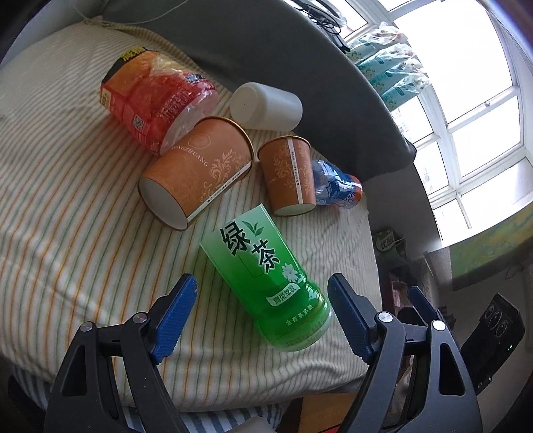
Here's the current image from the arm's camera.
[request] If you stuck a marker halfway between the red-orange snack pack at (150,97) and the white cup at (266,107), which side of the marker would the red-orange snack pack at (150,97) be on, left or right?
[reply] left
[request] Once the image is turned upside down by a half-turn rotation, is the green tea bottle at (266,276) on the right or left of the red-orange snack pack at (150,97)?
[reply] left
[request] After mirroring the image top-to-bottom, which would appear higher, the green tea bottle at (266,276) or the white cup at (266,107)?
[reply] the green tea bottle
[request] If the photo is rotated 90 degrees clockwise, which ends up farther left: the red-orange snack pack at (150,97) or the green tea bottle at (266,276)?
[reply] the green tea bottle
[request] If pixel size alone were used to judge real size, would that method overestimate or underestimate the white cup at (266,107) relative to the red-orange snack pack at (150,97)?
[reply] underestimate
